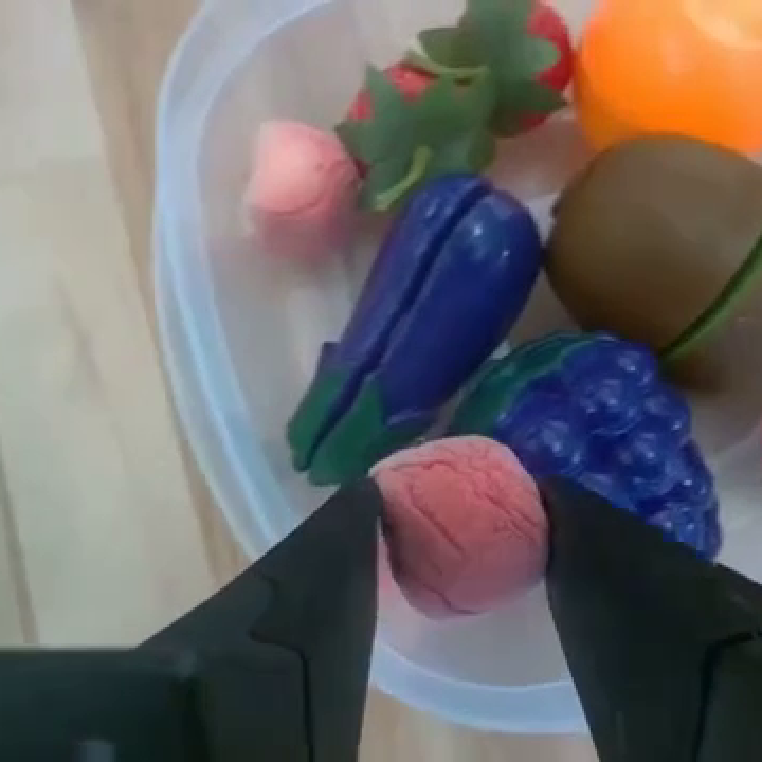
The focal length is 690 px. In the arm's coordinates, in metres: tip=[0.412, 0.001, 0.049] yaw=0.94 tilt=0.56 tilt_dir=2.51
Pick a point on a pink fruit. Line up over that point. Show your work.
Pink fruit: pixel (460, 521)
Spot straight below the gripper: (460, 502)
Gap right in the picture ~ -0.001 m
Gap up in the picture ~ -0.003 m
Picture right, in the arm's axes = (cos(yaw), sin(yaw)) = (cos(0.94), sin(0.94)) = (0.590, 0.808)
Picture up, in the arm's axes = (-sin(yaw), cos(yaw)) = (-0.808, 0.590)
Move = gap right * picture right + gap up * picture up = -0.001 * (0.590, 0.808) + (-0.003) * (-0.808, 0.590) = (0.002, -0.003) m
Target = tip + move = (0.412, 0.001) + (0.002, -0.003) = (0.414, -0.002) m
Length of the move = sqrt(0.002**2 + (-0.003)**2) = 0.004 m
Lined up before the move (within 0.02 m)? 0.004 < 0.02, so yes
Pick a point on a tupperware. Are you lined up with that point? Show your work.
Tupperware: pixel (204, 401)
Spot straight below the gripper: (460, 502)
Gap right in the picture ~ -0.059 m
Gap up in the picture ~ 0.027 m
Picture right, in the arm's axes = (cos(yaw), sin(yaw)) = (cos(0.94), sin(0.94)) = (0.590, 0.808)
Picture up, in the arm's axes = (-sin(yaw), cos(yaw)) = (-0.808, 0.590)
Move = gap right * picture right + gap up * picture up = -0.059 * (0.590, 0.808) + 0.027 * (-0.808, 0.590) = (-0.057, -0.032) m
Target = tip + move = (0.412, 0.001) + (-0.057, -0.032) = (0.355, -0.031) m
Length of the move = sqrt((-0.057)**2 + (-0.032)**2) = 0.065 m
Lined up (within 0.02 m)? 0.065 >= 0.02, so no
